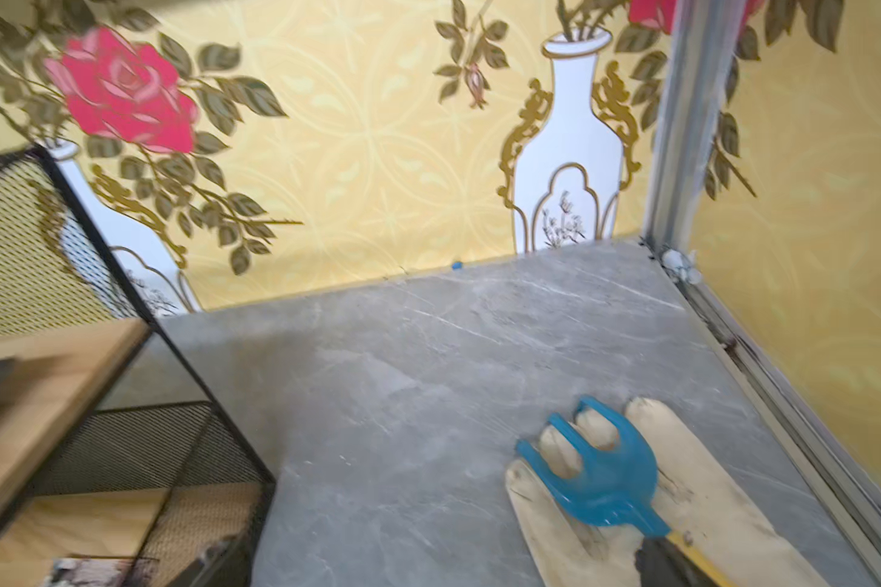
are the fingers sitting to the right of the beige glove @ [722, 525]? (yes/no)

no

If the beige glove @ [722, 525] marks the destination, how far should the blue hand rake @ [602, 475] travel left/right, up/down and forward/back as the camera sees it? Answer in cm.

6.4 cm to the right; 2.2 cm down; 1.7 cm back

